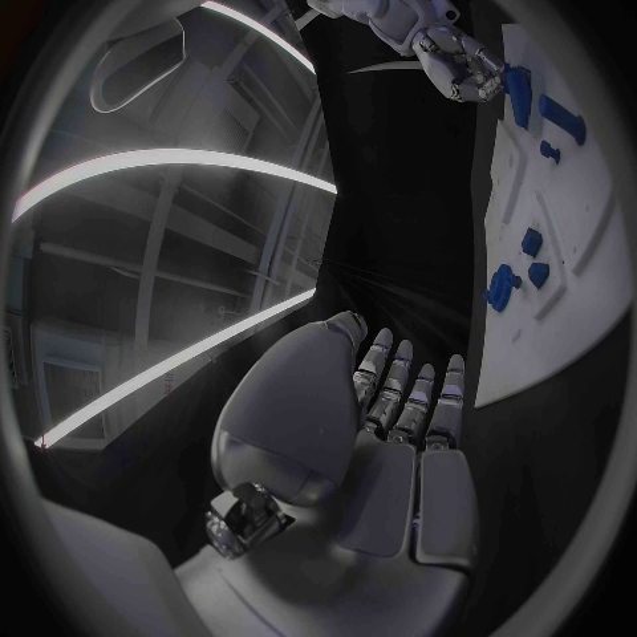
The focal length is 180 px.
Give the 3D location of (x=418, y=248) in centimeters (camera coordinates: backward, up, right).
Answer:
(-107.7, 37.5, 64.3)

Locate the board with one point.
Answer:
(558, 305)

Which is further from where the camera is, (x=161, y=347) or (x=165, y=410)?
(x=161, y=347)

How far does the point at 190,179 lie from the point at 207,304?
1239mm

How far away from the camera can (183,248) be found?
1.606 meters

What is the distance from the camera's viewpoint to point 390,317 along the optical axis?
1029 mm

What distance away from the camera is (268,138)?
6.397 ft

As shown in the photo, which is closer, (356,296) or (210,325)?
(356,296)

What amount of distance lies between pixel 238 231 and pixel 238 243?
14.8 cm

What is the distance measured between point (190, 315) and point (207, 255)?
0.653 m

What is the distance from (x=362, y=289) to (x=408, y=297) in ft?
1.033

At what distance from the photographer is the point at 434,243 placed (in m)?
1.009

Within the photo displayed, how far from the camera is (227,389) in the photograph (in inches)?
28.73

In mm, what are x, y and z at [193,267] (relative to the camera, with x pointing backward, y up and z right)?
(-1750, 476, -1466)

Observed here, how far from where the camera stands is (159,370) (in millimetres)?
1039

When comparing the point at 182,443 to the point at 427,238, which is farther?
the point at 427,238

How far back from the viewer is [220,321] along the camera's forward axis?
2265mm

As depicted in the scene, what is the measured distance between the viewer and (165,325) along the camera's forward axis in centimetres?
174.4
